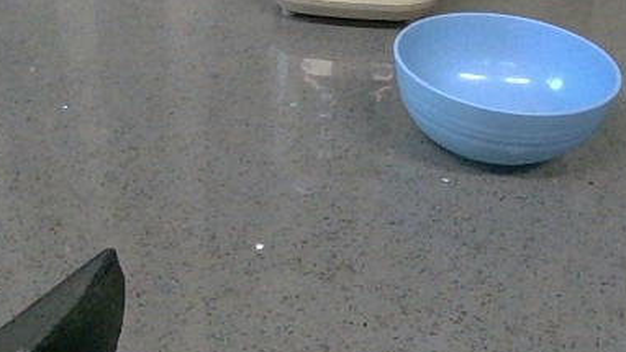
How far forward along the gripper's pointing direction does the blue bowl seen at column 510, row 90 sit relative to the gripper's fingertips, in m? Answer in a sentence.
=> Along the tool axis, the blue bowl seen at column 510, row 90 sits beyond the tool tip by 0.333 m.
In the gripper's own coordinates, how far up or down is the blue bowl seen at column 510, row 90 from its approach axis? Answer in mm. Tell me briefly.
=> Go 130 mm down.
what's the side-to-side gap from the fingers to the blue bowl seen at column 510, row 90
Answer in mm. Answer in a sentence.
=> The side-to-side move that centers the gripper on the blue bowl seen at column 510, row 90 is 118 mm to the right.
